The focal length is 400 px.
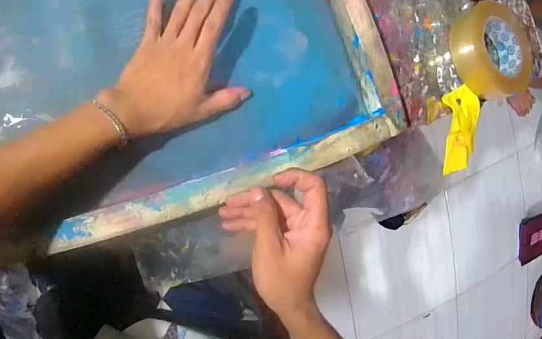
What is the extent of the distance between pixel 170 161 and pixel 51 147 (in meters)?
0.132

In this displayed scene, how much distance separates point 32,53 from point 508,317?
1.831 metres

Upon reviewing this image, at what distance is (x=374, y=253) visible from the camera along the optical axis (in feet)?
3.968

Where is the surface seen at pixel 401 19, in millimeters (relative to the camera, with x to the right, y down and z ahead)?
(175, -183, 461)

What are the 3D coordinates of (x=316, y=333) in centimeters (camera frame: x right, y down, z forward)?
(4.8, 15.3, 34.7)

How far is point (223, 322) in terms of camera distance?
0.442 meters

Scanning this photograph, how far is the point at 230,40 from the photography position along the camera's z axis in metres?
0.413

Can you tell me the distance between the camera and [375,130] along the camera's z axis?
0.411 metres

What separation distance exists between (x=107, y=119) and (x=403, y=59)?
0.351 meters

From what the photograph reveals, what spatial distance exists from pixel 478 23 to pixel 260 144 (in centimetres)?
31.4

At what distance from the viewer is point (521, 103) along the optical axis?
1.312 meters

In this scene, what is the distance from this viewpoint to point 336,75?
43.8 centimetres

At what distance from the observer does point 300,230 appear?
33.6cm

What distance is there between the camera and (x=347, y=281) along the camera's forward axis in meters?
1.189

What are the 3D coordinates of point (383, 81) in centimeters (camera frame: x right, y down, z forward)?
(12.5, -9.2, 41.3)

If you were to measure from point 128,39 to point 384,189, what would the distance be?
13.58 inches

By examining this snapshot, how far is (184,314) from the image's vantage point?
432 mm
